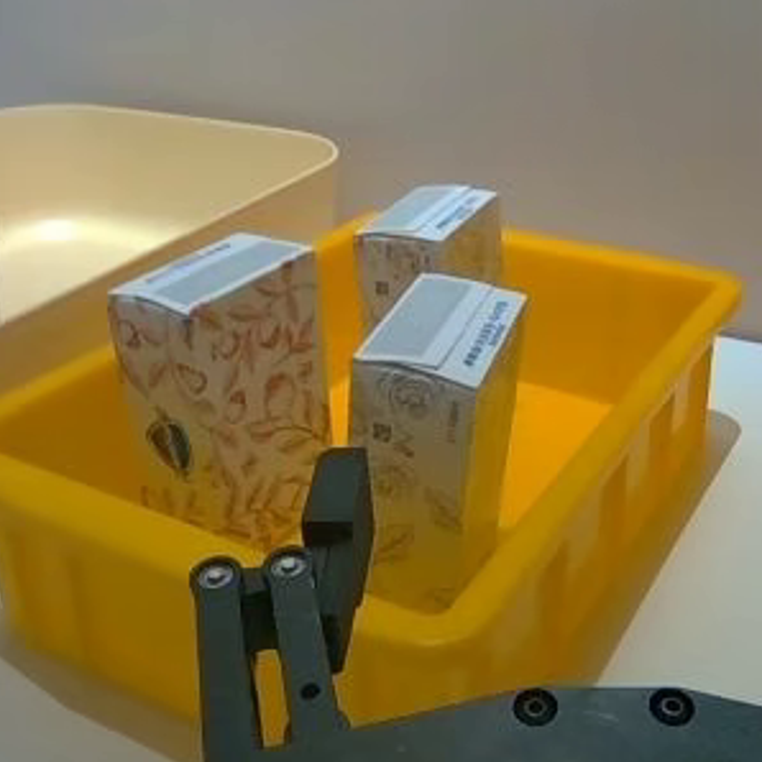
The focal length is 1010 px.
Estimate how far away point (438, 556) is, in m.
0.281
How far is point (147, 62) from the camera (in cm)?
61.6
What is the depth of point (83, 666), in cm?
29.6
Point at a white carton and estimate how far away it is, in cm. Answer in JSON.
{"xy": [218, 333], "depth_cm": 30.5}
